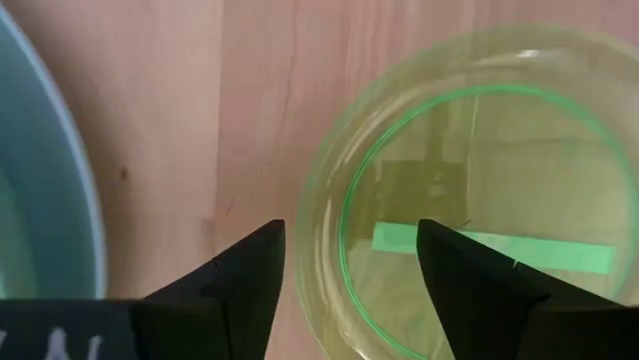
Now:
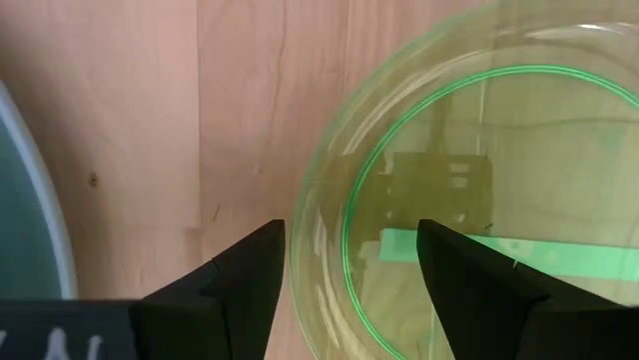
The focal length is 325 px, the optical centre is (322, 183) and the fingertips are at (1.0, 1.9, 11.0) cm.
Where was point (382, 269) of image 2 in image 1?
[374, 258]
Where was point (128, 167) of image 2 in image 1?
[155, 163]
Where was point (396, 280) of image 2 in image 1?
[388, 268]
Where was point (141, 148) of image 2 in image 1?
[167, 147]
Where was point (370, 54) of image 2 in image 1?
[364, 75]
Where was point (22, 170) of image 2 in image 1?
[72, 164]
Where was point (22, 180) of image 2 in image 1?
[71, 171]
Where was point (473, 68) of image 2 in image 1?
[454, 86]
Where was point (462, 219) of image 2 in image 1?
[444, 216]
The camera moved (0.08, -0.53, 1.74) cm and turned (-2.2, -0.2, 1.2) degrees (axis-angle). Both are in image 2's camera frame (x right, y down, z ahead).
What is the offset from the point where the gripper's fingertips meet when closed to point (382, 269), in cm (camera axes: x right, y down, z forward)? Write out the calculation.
Match in image 1: (374, 258)
Lens distortion: small
Corrected for the turn = (374, 258) rotated by (2.2, 0.2, -1.2) degrees = (376, 244)
Disparity in y = 244 − 269 = -25 px
Pixels from centre = 244 − 183 = 61 px
Depth = (focal length × move down − pixels from centre × move ahead) ÷ disparity = (325 × (-0.53) − 61 × 1.74) ÷ (-25) = (-172.25 − 106.14) ÷ (-25) = -278.39 ÷ (-25) = 11.1 cm
Right of the camera = (x − centre x) × depth ÷ focal length = (382 − 322) × 11.1 ÷ 325 = 2.0 cm
Down from the camera = (y − centre y) × depth ÷ focal length = (269 − 183) × 11.1 ÷ 325 = 2.9 cm
From the fingertips = (right, down, depth) − fingertips = (2.0, 2.9, 11.1) − (1.0, 1.9, 11.0) = (1.0, 1.0, 0.1) cm
Between the fingers? maybe
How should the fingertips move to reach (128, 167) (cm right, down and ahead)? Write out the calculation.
Match in image 1: (155, 163)
Lens distortion: small
Corrected for the turn = (155, 163) rotated by (2.2, 0.2, -1.2) degrees = (155, 154)
Disparity in x = 155 − 128 = 27 px
Pixels from centre = 155 − 322 = -167 px
Depth = (focal length × move right − pixels from centre × move ahead) ÷ disparity = (325 × 0.08 − (-167) × 1.74) ÷ 27 = (26 − (-290.58)) ÷ 27 = 316.58 ÷ 27 = 11.7 cm
Right of the camera = (x − centre x) × depth ÷ focal length = (128 − 322) × 11.7 ÷ 325 = -7.0 cm
Down from the camera = (y − centre y) × depth ÷ focal length = (167 − 183) × 11.7 ÷ 325 = -0.6 cm
From the fingertips = (right, down, depth) − fingertips = (-7.0, -0.6, 11.7) − (1.0, 1.9, 11.0) = (-8.0, -2.5, 0.7) cm
Between the fingers? no
